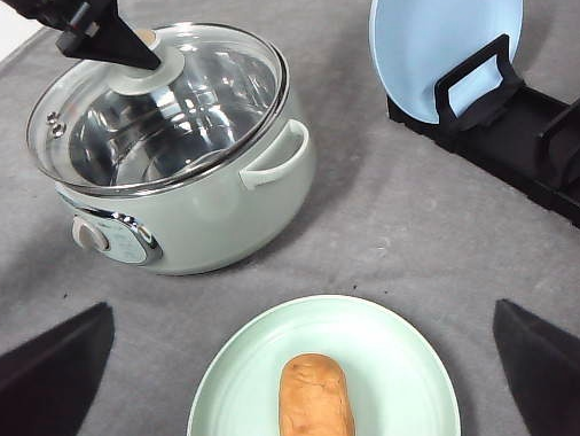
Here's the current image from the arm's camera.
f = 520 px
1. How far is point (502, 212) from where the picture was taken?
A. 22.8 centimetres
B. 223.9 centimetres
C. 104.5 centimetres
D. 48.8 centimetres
D
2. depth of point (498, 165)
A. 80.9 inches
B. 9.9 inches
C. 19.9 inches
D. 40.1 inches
C
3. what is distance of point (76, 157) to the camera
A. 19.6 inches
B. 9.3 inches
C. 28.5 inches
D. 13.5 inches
A
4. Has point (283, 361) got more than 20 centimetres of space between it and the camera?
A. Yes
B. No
A
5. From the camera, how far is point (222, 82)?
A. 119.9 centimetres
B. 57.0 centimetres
B
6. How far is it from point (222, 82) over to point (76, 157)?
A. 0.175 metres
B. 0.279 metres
A
